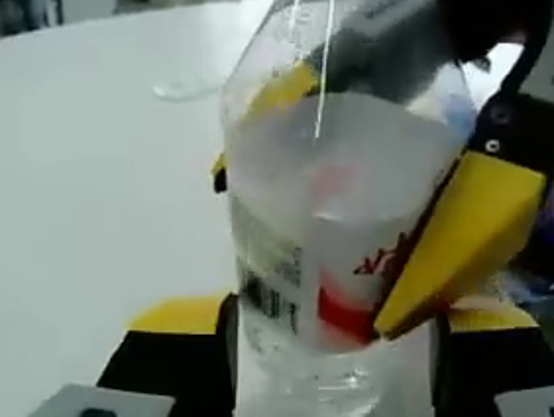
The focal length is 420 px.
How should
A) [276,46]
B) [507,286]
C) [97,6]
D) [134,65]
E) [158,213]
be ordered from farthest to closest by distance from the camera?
[97,6] → [134,65] → [158,213] → [507,286] → [276,46]

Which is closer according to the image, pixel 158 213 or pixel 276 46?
pixel 276 46

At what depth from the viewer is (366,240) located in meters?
0.081

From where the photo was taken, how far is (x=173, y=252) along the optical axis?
23.8 cm

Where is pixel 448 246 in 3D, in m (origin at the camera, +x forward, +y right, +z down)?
(0.082, 0.035, 0.009)

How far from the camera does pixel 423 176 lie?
78mm

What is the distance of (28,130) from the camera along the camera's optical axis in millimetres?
361

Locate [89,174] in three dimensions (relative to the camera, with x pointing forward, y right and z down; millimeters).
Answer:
(303, -147, -21)

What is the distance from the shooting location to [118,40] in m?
0.663

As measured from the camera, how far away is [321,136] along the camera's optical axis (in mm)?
76

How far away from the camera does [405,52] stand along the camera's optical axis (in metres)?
0.072

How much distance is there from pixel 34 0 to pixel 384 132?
2.776 meters

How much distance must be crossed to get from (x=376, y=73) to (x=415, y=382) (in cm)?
14.7

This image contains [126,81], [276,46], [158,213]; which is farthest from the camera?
[126,81]

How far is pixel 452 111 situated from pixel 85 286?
204mm

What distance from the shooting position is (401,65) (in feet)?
0.237

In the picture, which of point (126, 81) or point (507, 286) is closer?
point (507, 286)

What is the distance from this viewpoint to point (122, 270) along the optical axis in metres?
0.223

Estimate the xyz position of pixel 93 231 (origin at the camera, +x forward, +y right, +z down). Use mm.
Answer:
(249, -117, 19)

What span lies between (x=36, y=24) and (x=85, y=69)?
2.269 m

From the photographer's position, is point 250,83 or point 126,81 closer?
point 250,83

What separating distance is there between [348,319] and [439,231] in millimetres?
30
